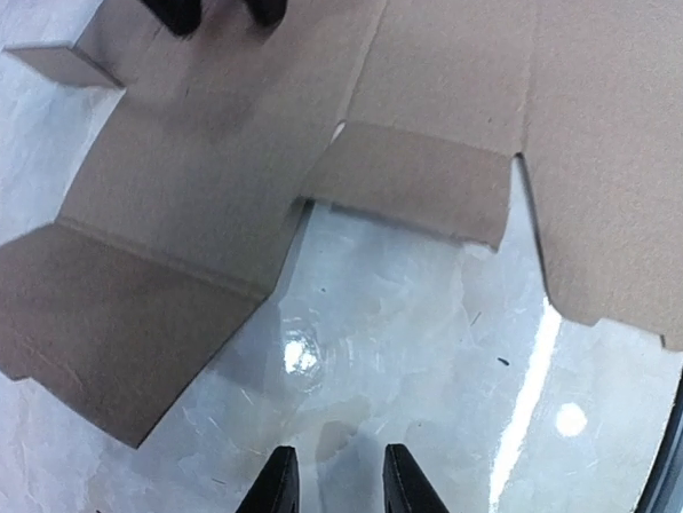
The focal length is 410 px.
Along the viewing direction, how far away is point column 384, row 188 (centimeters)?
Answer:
about 12.5 centimeters
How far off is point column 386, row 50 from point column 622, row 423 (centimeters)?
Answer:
about 15.2 centimeters
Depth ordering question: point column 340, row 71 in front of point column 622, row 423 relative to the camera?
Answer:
no
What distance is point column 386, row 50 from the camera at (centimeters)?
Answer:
about 13.5 centimeters
